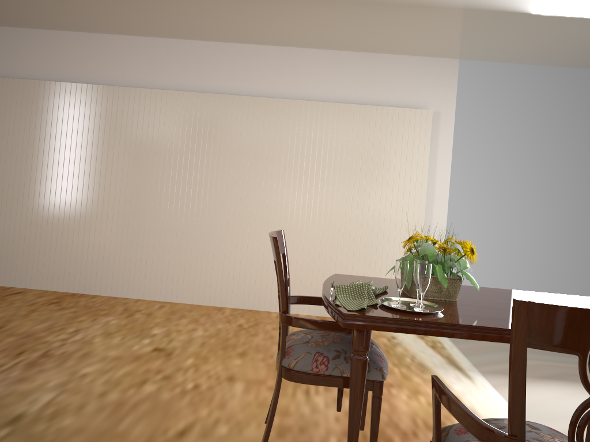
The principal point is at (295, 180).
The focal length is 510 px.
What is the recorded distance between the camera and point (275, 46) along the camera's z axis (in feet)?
15.6

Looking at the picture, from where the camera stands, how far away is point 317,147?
4.65 m

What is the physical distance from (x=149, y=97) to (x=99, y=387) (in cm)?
281

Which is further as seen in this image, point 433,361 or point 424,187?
point 424,187

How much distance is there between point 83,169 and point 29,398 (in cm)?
265

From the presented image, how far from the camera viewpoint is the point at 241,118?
185 inches

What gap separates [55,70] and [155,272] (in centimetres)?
215

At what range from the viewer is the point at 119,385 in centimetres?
270

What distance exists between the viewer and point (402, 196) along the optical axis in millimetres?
4607

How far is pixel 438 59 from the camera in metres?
4.70

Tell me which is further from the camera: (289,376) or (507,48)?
(507,48)

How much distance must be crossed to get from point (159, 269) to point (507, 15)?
3.54 metres

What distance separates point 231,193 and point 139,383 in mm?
2179

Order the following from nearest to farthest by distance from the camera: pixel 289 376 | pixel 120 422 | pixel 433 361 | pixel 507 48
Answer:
pixel 289 376 < pixel 120 422 < pixel 433 361 < pixel 507 48

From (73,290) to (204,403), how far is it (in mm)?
2673

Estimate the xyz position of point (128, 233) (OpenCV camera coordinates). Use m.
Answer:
(-1.54, 0.50, 4.71)

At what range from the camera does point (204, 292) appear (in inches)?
183

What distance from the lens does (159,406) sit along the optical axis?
2.49 metres

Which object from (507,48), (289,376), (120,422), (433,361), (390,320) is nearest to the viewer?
(390,320)

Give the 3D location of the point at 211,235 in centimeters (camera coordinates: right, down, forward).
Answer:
(-77, 50, 467)

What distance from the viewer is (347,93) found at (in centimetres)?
473

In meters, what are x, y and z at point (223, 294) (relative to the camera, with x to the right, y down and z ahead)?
(-0.65, 1.04, 4.65)

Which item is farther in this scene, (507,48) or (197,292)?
(197,292)
